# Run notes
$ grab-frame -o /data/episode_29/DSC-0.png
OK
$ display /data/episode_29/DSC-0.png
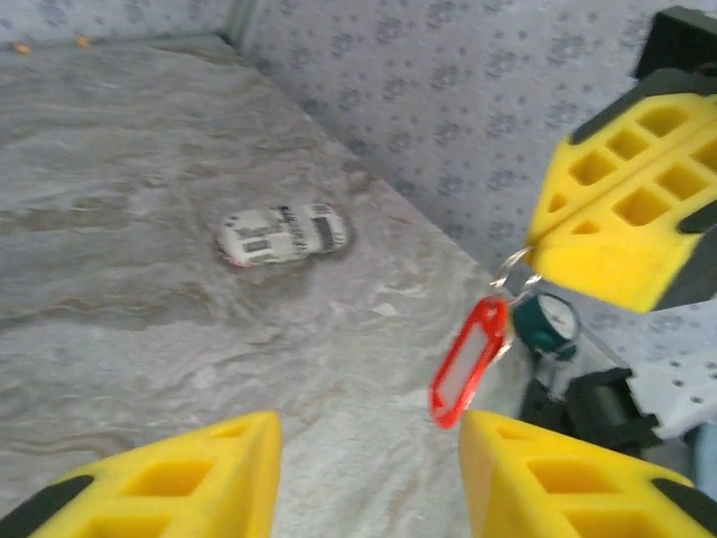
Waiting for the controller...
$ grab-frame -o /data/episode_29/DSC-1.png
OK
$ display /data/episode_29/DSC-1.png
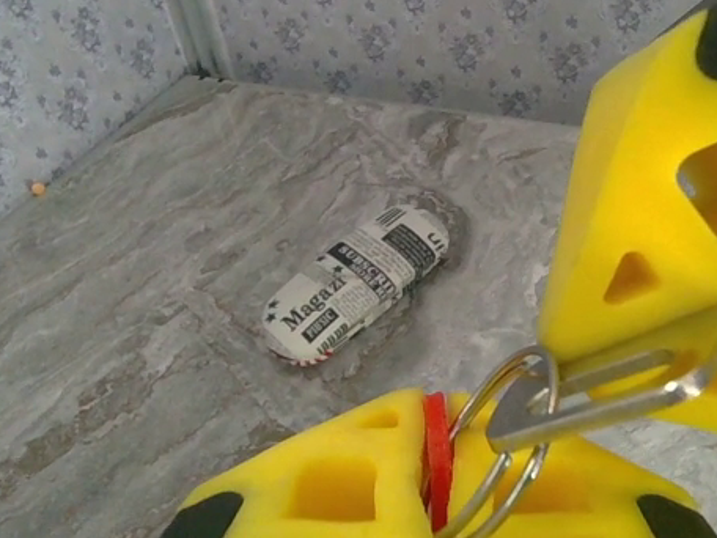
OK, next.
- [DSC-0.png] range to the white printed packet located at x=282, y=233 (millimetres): 478
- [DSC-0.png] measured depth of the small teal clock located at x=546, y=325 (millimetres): 610
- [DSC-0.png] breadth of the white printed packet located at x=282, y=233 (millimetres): 63
